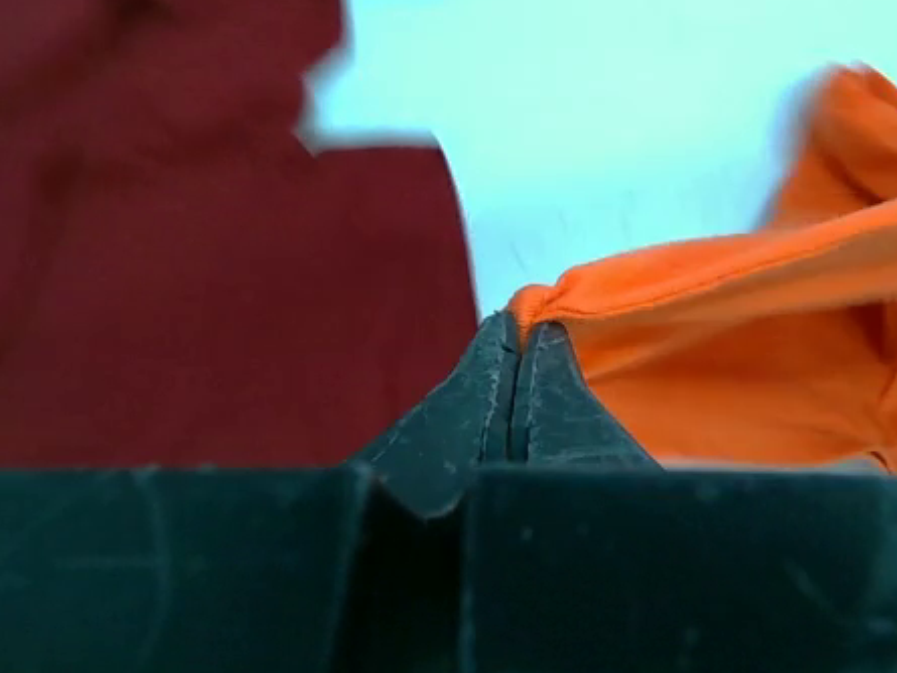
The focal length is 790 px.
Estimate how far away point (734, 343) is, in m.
0.424
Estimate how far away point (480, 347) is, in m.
0.127
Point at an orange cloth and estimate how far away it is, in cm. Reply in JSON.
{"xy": [835, 333], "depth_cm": 42.8}
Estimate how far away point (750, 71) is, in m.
0.475
